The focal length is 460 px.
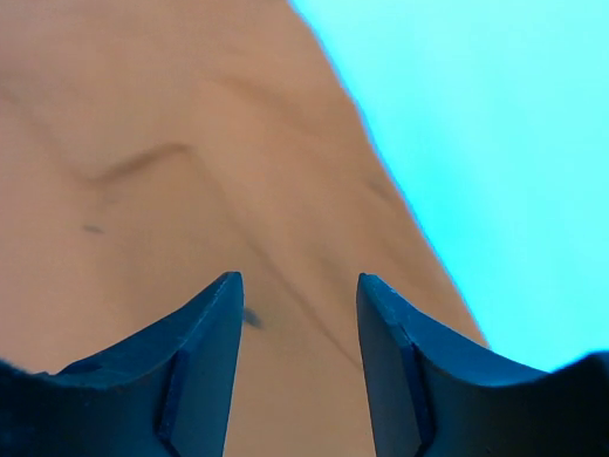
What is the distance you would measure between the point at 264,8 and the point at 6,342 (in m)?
0.248

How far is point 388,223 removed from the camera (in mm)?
309

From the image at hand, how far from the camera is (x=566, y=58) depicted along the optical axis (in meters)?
0.331

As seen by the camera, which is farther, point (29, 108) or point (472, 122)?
point (472, 122)

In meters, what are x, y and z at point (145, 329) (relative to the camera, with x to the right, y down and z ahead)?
(-0.033, 0.021, 0.095)

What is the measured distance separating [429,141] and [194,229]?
166 mm

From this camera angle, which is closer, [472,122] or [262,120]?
[262,120]

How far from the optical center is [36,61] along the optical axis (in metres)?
0.246

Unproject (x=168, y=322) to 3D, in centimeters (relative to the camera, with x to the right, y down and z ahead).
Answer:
(-2.9, 2.0, 9.9)

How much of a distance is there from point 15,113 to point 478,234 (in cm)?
30.4

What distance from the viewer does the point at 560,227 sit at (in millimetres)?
351

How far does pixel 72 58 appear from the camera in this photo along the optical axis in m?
0.251

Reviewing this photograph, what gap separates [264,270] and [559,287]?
0.234m

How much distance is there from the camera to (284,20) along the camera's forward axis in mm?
277

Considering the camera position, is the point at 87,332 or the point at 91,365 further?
the point at 87,332

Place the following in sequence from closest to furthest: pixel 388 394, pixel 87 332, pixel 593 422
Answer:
pixel 593 422 < pixel 388 394 < pixel 87 332

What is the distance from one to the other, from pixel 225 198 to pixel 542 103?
0.779ft

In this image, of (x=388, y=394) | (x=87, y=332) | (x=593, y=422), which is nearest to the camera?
(x=593, y=422)

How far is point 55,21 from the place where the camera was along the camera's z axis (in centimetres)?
24.5

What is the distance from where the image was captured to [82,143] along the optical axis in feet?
0.849

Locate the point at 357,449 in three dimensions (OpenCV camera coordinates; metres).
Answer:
(0.038, 0.158, 0.333)

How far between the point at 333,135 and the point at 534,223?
171 mm

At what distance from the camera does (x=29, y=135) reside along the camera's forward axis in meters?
0.251
